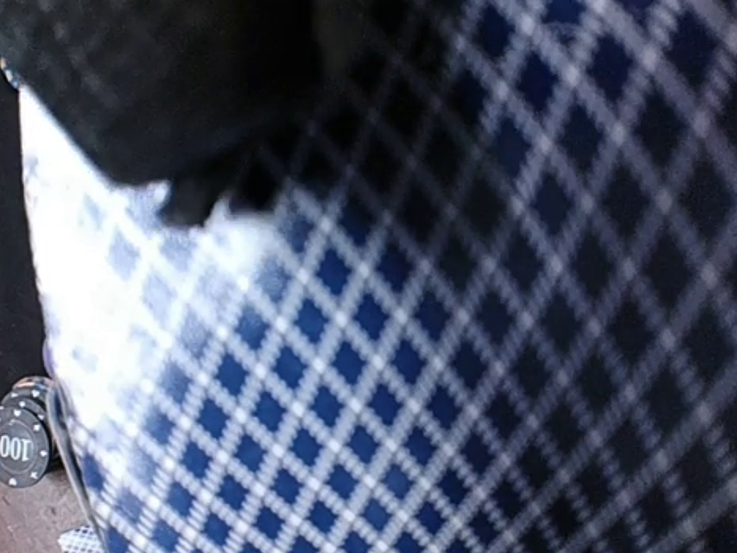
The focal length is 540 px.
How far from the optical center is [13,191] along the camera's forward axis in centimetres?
26.8

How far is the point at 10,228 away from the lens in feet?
0.858

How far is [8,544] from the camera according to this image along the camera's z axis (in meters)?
0.213

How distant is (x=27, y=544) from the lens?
216 millimetres

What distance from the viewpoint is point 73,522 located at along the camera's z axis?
0.226 metres

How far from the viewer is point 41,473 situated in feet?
0.662

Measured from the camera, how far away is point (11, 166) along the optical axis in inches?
10.73

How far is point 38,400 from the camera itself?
0.705ft
